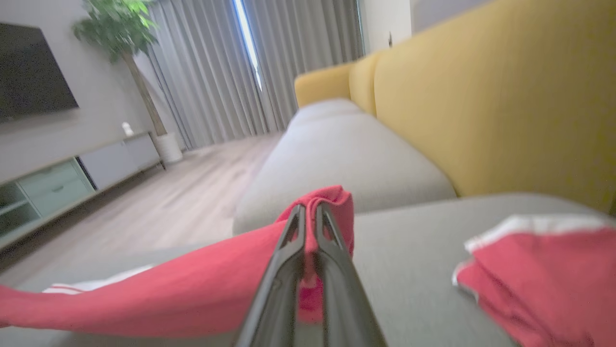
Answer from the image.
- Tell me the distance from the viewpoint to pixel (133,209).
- It's 1.84m away.
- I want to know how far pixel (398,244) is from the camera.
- About 0.32m from the camera.
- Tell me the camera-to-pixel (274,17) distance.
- Estimated at 3.04m.
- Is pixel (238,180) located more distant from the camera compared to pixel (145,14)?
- no
